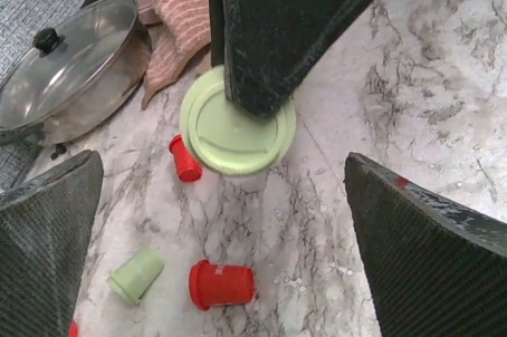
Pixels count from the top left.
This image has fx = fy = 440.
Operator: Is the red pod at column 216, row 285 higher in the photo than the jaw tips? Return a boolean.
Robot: False
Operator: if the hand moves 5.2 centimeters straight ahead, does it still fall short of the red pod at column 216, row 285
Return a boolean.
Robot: False
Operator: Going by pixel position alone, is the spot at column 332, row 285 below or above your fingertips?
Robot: Below
